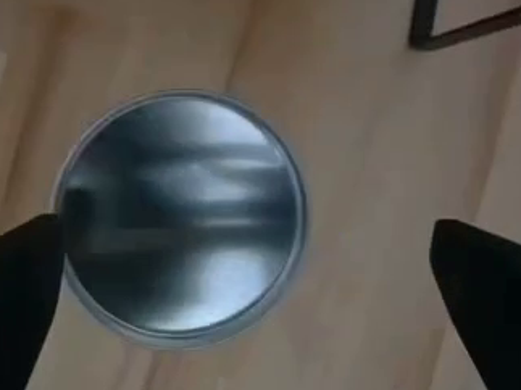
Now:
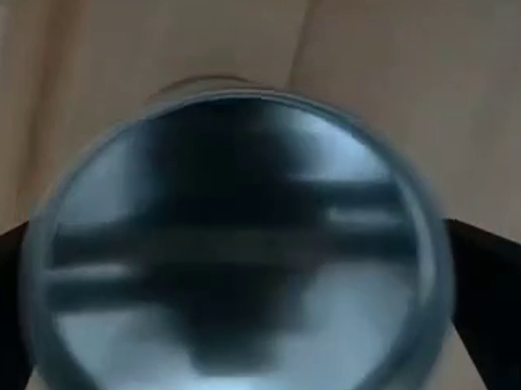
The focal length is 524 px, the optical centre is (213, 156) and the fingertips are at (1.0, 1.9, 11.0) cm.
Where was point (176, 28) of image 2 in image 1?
[134, 75]
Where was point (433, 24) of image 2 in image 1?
[319, 83]
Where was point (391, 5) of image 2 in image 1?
[290, 68]
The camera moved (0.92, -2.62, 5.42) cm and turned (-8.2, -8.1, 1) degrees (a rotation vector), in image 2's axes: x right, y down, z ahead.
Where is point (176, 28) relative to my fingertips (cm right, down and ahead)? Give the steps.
Same point in image 1: (134, 75)
Lens distortion: small
Without the rotation = (134, 75) rotated by (8.2, 8.1, -1) degrees = (205, -2)
Shift in y = -2 - 28 = -30 px
Pixels from centre = -2 - 156 = -158 px
Depth = (focal length * move down - pixels from centre * move ahead) / shift = (524 * (-2.62) - (-158) * 5.42) / (-30) = (-1372.88 - (-856.36)) / (-30) = -516.52 / (-30) = 17.2 cm
Right of the camera = (x - centre x) * depth / focal length = (176 - 213) * 17.2 / 524 = -1.2 cm
Down from the camera = (y - centre y) * depth / focal length = (28 - 156) * 17.2 / 524 = -4.2 cm
From the fingertips = (right, down, depth) - fingertips = (-1.2, -4.2, 17.2) - (1.0, 1.9, 11.0) = (-2.2, -6.1, 6.2) cm
Would closing now pinch that exact spot? no
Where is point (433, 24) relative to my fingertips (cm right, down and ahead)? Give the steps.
Same point in image 1: (319, 83)
Lens distortion: small
Without the rotation = (319, 83) rotated by (8.2, 8.1, -1) degrees = (402, -3)
Shift in x = 402 - 433 = -31 px
Pixels from centre = 402 - 213 = 189 px
Depth = (focal length * move right - pixels from centre * move ahead) / shift = (524 * 0.92 - 189 * 5.42) / (-31) = (482.08 - 1024.38) / (-31) = -542.3 / (-31) = 17.5 cm
Right of the camera = (x - centre x) * depth / focal length = (433 - 213) * 17.5 / 524 = 7.3 cm
Down from the camera = (y - centre y) * depth / focal length = (24 - 156) * 17.5 / 524 = -4.4 cm
From the fingertips = (right, down, depth) - fingertips = (7.3, -4.4, 17.5) - (1.0, 1.9, 11.0) = (6.3, -6.3, 6.5) cm
Would closing now pinch that exact spot? no
